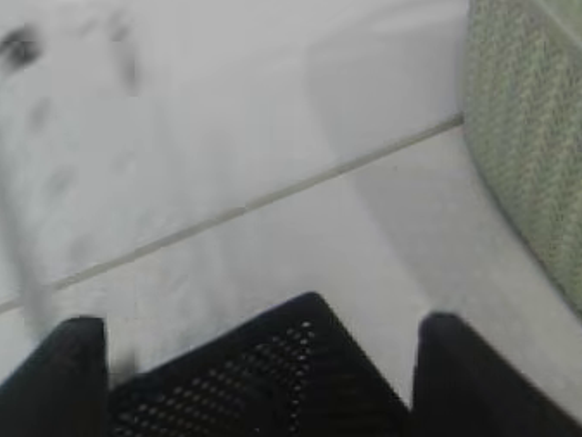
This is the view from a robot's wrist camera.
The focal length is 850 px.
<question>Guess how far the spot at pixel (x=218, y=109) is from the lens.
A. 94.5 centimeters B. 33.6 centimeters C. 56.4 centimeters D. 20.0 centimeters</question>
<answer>B</answer>
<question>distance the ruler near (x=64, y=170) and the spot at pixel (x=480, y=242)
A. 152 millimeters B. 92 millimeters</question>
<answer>A</answer>
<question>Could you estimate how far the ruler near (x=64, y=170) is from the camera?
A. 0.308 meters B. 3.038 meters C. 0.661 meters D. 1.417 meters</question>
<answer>A</answer>
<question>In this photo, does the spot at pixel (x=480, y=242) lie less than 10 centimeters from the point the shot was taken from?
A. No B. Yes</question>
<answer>A</answer>
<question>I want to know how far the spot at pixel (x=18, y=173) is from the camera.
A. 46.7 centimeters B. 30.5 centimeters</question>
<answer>B</answer>
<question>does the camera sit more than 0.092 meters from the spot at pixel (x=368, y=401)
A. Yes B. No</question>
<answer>A</answer>
